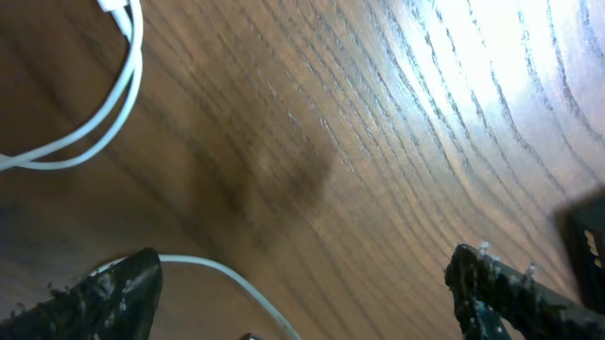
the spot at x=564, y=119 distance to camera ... 134 mm
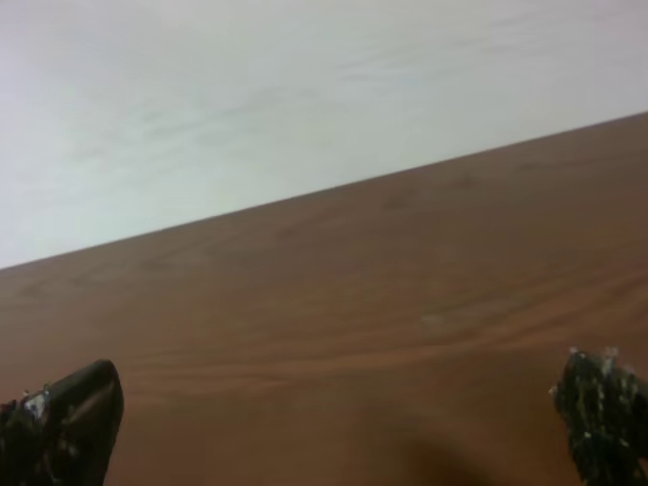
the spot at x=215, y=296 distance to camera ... 463 mm
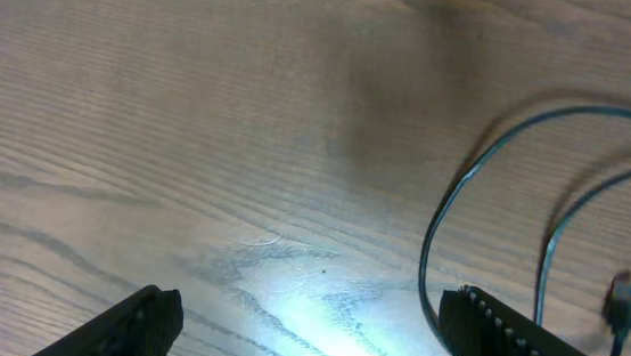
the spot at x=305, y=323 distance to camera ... 263 mm
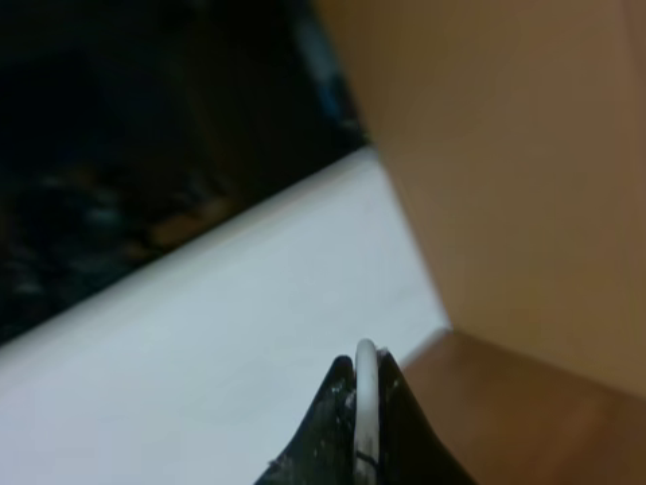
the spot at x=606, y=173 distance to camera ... 430 mm
